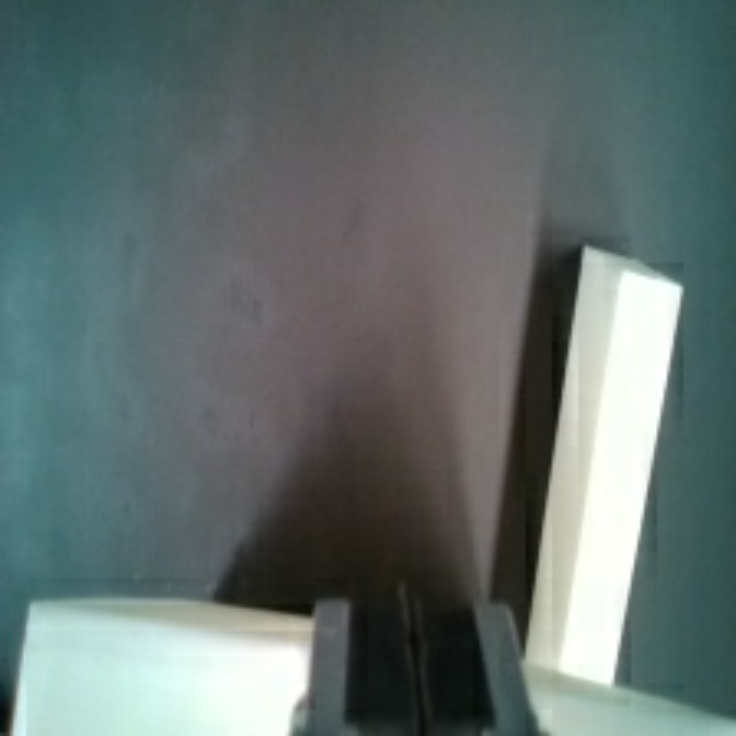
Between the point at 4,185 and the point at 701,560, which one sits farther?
the point at 701,560

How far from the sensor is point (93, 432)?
7.85 inches

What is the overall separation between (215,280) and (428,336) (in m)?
0.081

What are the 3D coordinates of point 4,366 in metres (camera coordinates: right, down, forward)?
(-0.138, 0.001, 0.195)

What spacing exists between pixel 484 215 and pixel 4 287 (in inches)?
6.97

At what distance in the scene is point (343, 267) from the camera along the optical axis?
19.4 cm

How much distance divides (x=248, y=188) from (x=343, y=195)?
0.034 m

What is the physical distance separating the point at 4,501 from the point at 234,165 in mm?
118

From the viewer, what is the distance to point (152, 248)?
0.190 meters

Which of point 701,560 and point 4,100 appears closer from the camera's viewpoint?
point 4,100

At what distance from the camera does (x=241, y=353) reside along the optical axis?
7.76 inches

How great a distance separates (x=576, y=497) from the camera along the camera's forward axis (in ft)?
0.614

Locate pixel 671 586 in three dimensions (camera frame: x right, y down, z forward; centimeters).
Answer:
(12.5, 5.3, 21.9)

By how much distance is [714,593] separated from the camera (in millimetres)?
220

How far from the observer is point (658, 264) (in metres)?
0.198

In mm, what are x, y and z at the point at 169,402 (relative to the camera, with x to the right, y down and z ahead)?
(-78, 9, 199)

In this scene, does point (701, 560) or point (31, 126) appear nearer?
point (31, 126)

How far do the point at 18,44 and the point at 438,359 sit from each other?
161 millimetres

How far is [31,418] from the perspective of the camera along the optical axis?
19.8cm

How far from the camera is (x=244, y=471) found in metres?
0.204

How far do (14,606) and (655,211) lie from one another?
0.265 metres
